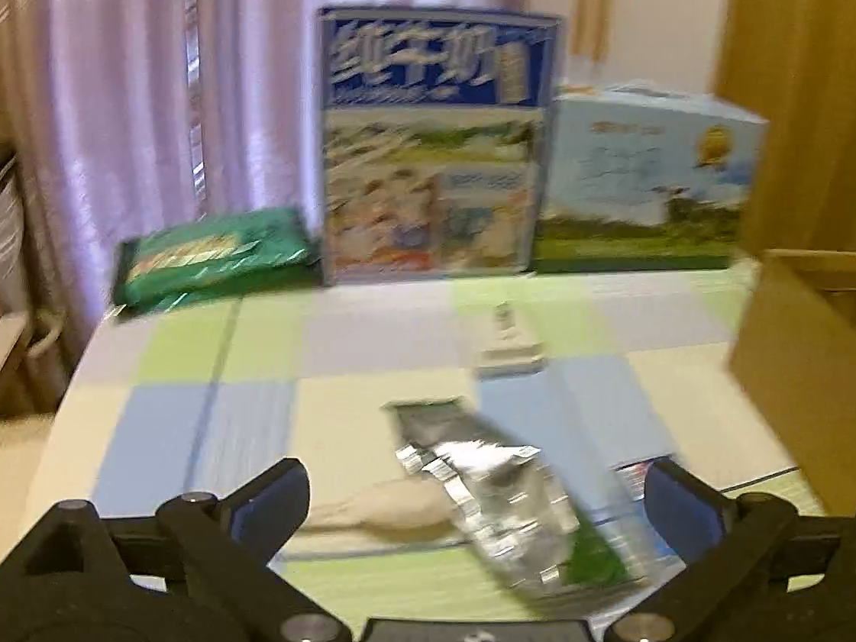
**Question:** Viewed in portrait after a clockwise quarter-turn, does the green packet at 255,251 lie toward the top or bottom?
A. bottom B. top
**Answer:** B

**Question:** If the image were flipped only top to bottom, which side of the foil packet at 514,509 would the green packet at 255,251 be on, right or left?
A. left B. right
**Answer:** A

